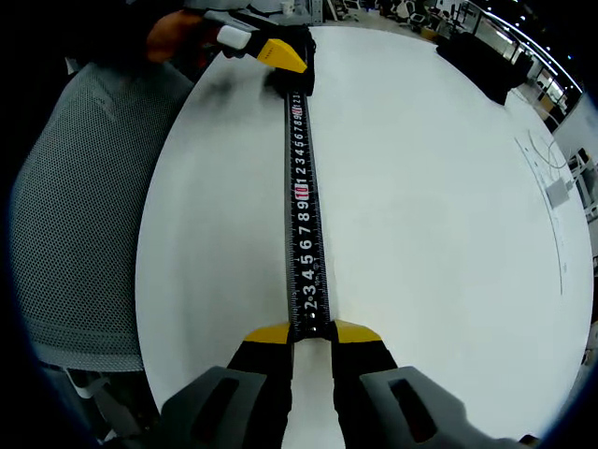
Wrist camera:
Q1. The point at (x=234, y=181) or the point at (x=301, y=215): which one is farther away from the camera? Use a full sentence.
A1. Comparing the point at (x=301, y=215) and the point at (x=234, y=181), the more distant object is the point at (x=234, y=181).

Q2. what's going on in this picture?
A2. a gripper with yellow-tipped fingers is at one end of a black tape measure stretched across a white table, with a hand and another yellow and black device at the far end.

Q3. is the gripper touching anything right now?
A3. yes, its yellow-tipped fingers are at the near end of the tape measure.

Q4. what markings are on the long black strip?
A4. white numbers and tick marks, with some red-marked numbers

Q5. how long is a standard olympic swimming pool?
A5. it's 50 meters long.

